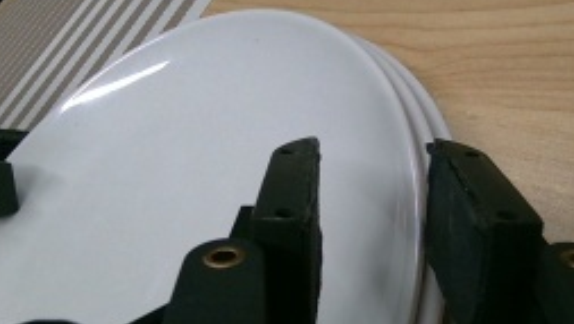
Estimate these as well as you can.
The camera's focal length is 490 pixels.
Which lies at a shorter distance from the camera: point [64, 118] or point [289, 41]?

point [289, 41]

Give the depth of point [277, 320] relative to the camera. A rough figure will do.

8 cm

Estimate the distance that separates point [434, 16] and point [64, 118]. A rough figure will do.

16 cm

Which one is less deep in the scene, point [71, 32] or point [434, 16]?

point [434, 16]

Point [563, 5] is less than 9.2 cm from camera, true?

no

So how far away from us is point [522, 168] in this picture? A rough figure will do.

13 cm

